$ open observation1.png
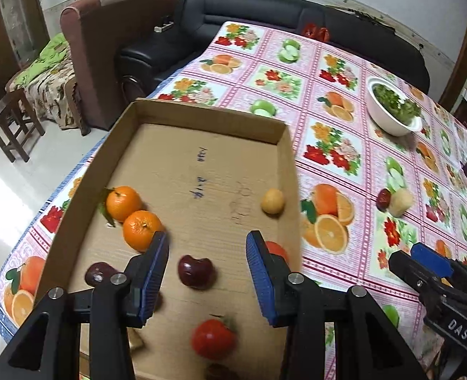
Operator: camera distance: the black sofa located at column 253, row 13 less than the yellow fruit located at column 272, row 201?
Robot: No.
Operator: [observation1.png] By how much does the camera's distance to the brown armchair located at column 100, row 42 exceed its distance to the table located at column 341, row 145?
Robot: The brown armchair located at column 100, row 42 sits 21.1 in further back.
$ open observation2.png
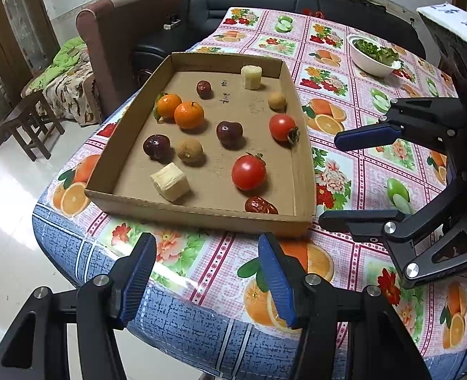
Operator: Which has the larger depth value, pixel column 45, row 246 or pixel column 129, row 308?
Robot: Pixel column 45, row 246 is farther.
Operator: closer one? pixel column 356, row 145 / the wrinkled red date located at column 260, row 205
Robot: Pixel column 356, row 145, by the look of it.
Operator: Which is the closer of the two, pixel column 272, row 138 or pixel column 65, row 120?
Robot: Pixel column 272, row 138 is the nearer one.
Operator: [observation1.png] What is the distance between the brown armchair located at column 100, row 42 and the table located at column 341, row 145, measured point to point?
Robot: Around 50.3 in.
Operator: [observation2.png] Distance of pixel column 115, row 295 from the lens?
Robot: Looks like 2.6 in.
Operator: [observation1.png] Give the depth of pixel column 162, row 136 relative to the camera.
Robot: 10.6 in from the camera.
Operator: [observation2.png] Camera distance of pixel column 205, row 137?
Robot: Maybe 10.2 in.
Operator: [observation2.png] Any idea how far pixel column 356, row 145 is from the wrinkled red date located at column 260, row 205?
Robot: Estimated: 3.9 in.
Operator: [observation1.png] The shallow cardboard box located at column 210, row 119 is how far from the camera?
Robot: Maybe 10.7 in.
